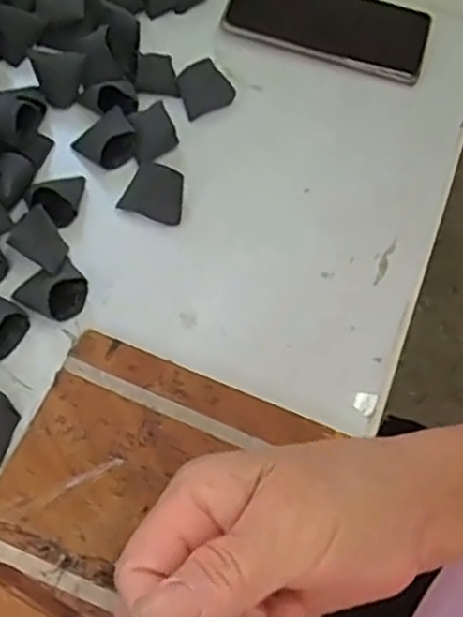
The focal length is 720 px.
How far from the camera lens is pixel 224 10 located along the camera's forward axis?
58.5cm

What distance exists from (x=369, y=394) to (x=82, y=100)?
29.6 centimetres

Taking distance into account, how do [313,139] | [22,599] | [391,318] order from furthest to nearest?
[313,139]
[391,318]
[22,599]

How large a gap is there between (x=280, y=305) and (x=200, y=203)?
9.3cm

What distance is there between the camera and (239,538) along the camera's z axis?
0.21m

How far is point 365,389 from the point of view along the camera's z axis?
0.45 meters

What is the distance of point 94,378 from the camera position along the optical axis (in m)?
0.42

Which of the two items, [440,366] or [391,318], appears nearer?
[391,318]

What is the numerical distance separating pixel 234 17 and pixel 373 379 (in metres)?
0.32

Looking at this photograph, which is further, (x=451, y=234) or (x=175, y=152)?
(x=451, y=234)

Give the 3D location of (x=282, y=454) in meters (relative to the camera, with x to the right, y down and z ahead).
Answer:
(0.017, 0.048, 0.237)

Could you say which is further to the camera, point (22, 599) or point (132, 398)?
point (132, 398)

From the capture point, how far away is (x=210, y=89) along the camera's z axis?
1.791 ft

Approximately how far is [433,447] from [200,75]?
0.37m

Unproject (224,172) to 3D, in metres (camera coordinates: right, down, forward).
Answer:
(-0.005, -0.096, 0.514)

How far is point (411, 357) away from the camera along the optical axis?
51.93 inches

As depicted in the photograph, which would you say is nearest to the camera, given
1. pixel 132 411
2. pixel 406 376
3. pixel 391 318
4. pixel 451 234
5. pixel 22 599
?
pixel 22 599

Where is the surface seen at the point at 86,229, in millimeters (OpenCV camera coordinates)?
(-97, -52, 480)

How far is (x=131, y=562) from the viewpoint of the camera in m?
0.22

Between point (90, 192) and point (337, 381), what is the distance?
0.698 feet

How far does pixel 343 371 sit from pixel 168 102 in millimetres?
240

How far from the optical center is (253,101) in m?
0.56

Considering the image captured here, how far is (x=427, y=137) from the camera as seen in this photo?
22.41 inches
